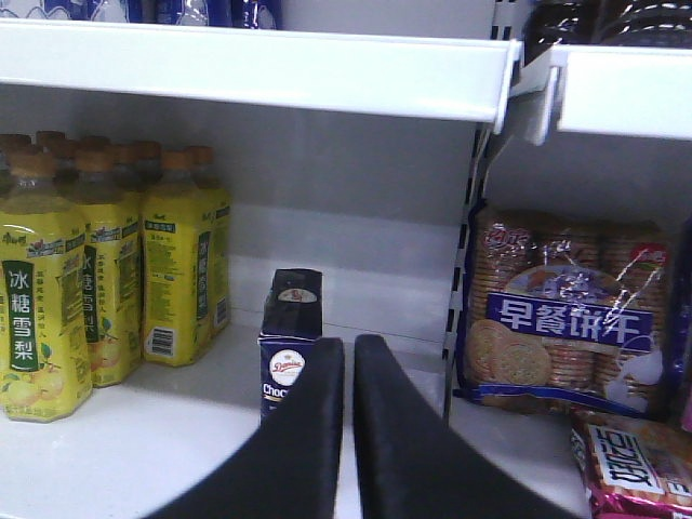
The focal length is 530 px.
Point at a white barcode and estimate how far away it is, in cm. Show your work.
Position in the image: (162, 340)
Edge pixels: (159, 354), (162, 328)
Size in the image = sqrt((162 - 159)**2 + (354 - 328)**2) = 26 px
Physical size ~ 2.7 cm
Depth = focal length * physical size / size in the image = 530 * 2.7 / 26 = 55.0 cm
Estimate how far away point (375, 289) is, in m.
0.62
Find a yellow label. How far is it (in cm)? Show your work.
Position in the image: (44, 359)
Edge pixels: (45, 213), (45, 421)
Size in the image = 421 - 213 = 208 px
Physical size ~ 17.1 cm
Depth = focal length * physical size / size in the image = 530 * 17.1 / 208 = 43.6 cm
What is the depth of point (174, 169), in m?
0.53
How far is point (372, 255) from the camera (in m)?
0.61
